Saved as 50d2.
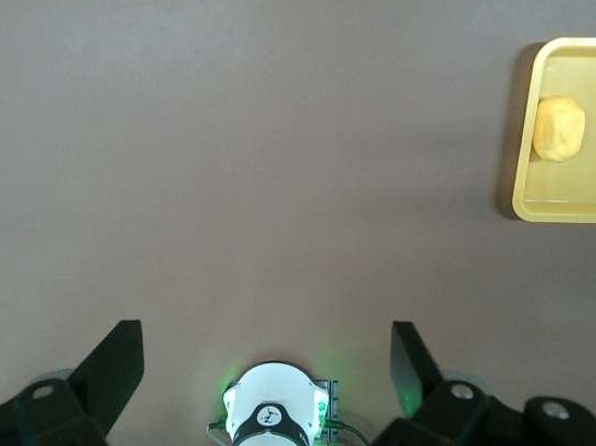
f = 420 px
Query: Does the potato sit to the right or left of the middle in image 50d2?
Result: right
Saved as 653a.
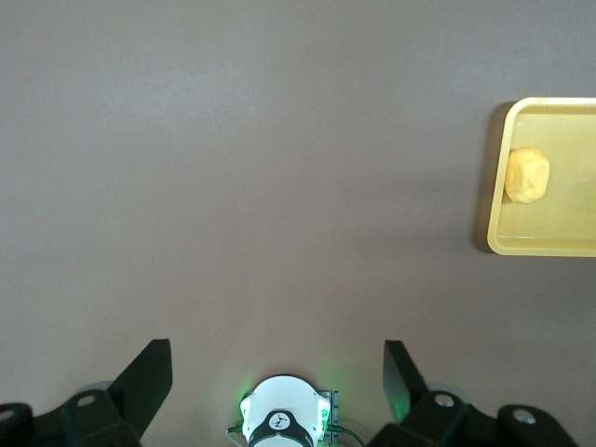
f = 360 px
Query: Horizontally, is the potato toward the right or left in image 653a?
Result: right
